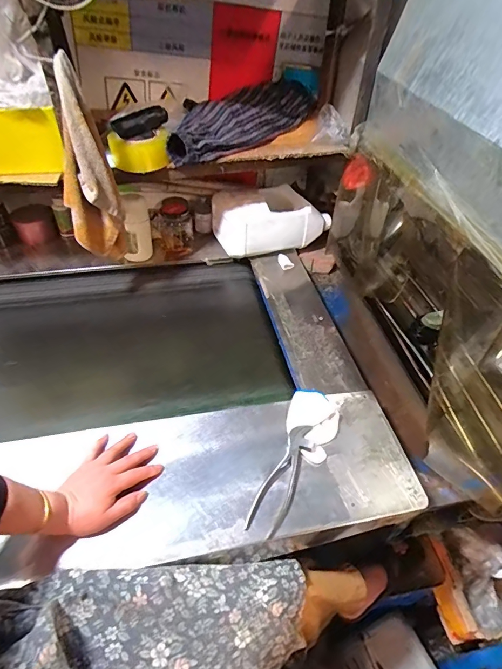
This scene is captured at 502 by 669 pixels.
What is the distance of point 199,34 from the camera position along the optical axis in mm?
913

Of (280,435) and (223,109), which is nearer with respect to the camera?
(280,435)

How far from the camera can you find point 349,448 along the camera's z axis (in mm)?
672

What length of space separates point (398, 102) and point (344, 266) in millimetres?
450

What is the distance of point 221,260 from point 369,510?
696 mm

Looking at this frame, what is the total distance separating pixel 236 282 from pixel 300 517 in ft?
1.921

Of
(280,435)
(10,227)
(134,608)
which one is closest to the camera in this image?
(134,608)

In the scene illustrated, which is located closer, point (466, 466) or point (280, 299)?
point (466, 466)

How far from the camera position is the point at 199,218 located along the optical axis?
1105 millimetres

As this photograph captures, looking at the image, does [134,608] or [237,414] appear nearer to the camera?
[134,608]

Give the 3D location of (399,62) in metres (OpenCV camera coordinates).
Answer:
(0.272, -0.498, 0.737)

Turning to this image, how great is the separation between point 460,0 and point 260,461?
0.791 metres

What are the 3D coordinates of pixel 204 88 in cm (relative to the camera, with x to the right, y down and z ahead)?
(-11.4, -60.9, 99.5)

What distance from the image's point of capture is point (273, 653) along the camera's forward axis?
516 millimetres

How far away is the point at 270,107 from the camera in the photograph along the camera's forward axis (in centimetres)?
92.3

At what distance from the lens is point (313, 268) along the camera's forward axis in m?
1.122

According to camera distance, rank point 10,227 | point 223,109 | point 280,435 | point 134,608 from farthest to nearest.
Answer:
point 10,227, point 223,109, point 280,435, point 134,608

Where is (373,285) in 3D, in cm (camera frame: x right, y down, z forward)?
(32.0, -12.7, 104.6)

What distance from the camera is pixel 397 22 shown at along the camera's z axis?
2.441 feet

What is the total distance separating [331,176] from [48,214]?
30.51 inches

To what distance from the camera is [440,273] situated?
704 millimetres

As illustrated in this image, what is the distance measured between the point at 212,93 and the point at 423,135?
578mm

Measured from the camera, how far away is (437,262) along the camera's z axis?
2.320 feet
